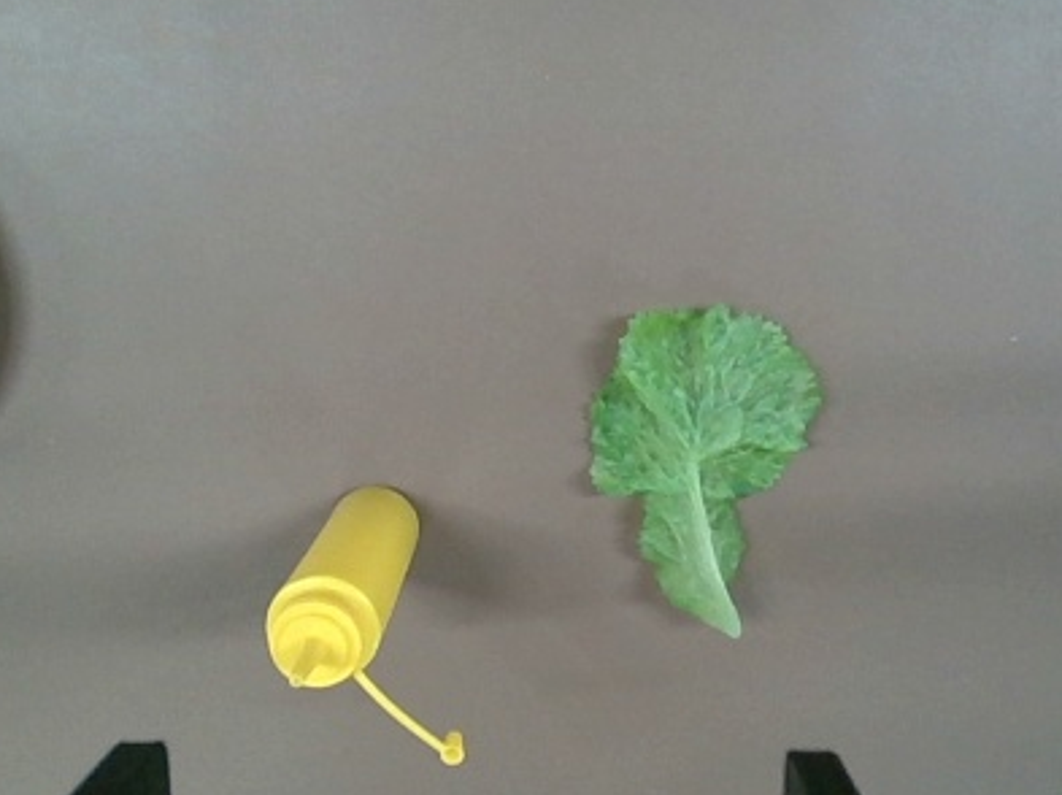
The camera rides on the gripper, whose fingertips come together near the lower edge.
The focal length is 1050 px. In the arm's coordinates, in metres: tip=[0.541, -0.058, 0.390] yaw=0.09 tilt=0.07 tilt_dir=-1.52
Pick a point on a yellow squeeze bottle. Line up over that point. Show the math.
Yellow squeeze bottle: at (347, 585)
Going straight down, the gripper lands at: (529, 365)
Gap right in the image ~ -0.075 m
Gap up in the image ~ -0.070 m
Image right, in the arm's axes = (cos(yaw), sin(yaw)) = (cos(0.09), sin(0.09)) = (0.996, 0.090)
Image up, in the arm's axes = (-sin(yaw), cos(yaw)) = (-0.090, 0.996)
Move = gap right * image right + gap up * image up = -0.075 * (0.996, 0.090) + (-0.070) * (-0.090, 0.996) = (-0.068, -0.076) m
Goal = tip + move = (0.541, -0.058) + (-0.068, -0.076) = (0.473, -0.134) m
Distance to move = sqrt((-0.068)**2 + (-0.076)**2) = 0.102 m
Already lined up (within 0.02 m)? 0.102 >= 0.02, so no
